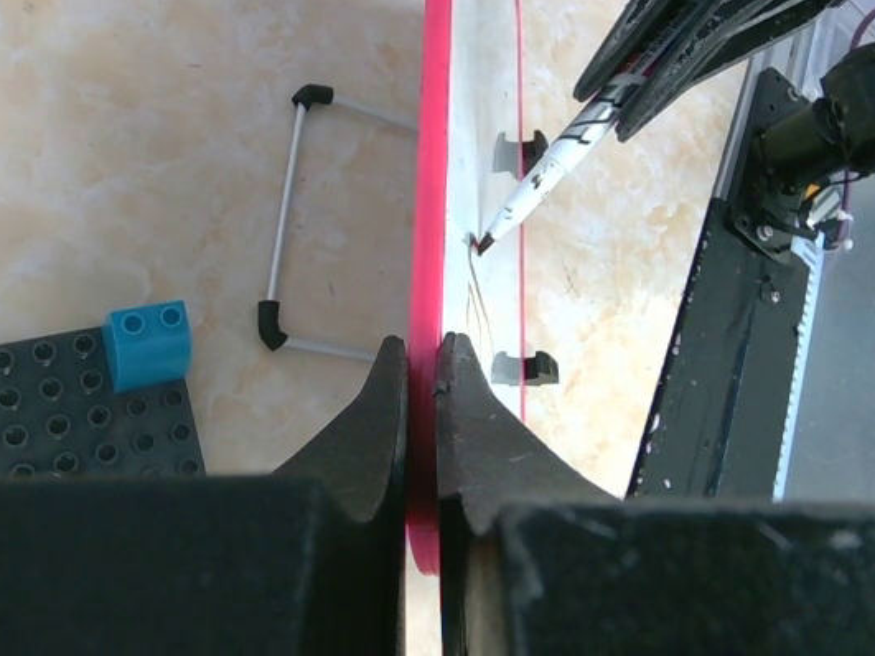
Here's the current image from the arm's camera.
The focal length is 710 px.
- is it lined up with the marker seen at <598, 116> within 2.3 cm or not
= No
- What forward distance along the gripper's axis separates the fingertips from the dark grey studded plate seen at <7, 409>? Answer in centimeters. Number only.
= 6
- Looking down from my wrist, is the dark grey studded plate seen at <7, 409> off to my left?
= Yes
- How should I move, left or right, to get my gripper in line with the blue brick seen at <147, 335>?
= left
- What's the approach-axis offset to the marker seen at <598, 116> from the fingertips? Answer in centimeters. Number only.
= 9
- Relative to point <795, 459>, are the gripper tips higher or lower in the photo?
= Higher
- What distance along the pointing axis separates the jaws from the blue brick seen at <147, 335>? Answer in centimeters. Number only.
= 9
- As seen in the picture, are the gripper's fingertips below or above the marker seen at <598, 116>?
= Below
